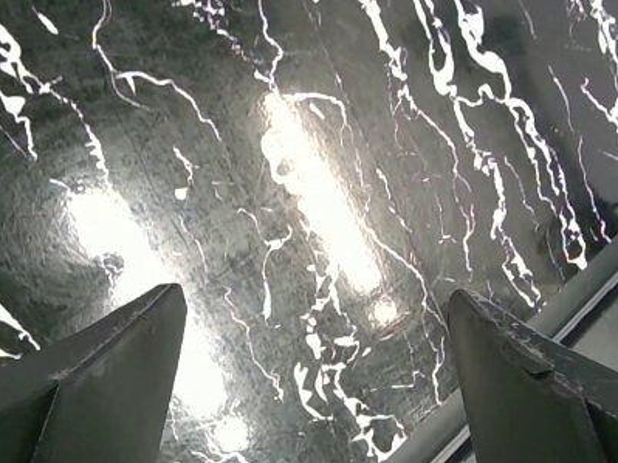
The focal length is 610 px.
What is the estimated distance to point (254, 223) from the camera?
317 millimetres

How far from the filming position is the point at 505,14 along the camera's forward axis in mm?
411

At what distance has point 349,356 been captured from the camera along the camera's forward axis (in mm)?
346

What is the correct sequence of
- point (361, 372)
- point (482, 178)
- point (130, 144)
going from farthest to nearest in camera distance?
point (482, 178) > point (361, 372) > point (130, 144)

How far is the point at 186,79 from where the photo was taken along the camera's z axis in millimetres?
298

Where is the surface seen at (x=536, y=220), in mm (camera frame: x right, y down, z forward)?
(163, -8, 426)

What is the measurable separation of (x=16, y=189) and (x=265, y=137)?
0.403ft

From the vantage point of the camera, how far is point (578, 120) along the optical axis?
0.45 m

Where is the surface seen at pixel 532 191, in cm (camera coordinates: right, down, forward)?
(15.8, -2.9, 42.3)

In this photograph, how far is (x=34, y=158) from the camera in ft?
0.87

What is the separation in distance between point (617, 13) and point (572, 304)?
0.24 metres

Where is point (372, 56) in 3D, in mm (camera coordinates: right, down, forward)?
(38, -103, 354)

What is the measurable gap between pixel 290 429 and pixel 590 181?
29.9 cm

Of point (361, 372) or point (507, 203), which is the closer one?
point (361, 372)

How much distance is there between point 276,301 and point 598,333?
0.28 metres

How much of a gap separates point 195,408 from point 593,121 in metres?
0.36

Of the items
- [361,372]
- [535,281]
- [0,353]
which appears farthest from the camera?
[535,281]

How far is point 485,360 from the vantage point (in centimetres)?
12.1

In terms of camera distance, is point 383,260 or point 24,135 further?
point 383,260

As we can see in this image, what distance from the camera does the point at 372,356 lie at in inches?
13.95

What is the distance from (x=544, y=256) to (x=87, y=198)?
0.31 m

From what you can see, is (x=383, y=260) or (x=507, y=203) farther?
(x=507, y=203)

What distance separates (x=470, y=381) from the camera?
5.22 inches
